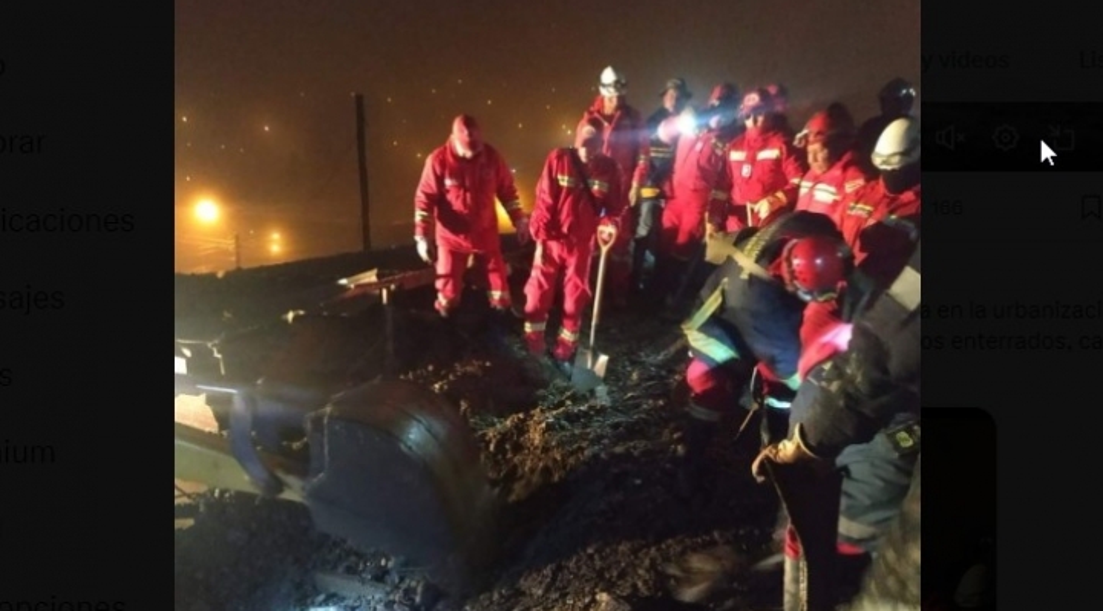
The z-distance from the camera to the shovel at (x=587, y=354) is 17 ft.
The distance from the camera to the excavator bucket at (x=402, y=480) comes out to 11 ft.
The point at (x=503, y=518) is at a depth of 13 ft.
